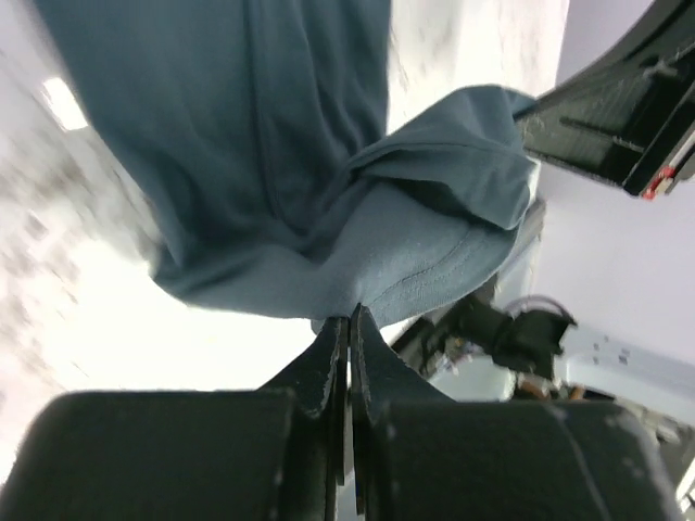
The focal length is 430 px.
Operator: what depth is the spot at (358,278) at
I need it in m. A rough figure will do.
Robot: Estimated at 0.16 metres.
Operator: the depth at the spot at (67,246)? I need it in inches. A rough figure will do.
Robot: About 8 inches from the camera.
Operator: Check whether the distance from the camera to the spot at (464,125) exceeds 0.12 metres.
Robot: yes
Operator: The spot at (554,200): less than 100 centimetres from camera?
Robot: yes
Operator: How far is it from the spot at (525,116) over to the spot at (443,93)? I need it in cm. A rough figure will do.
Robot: The distance is about 18 centimetres.
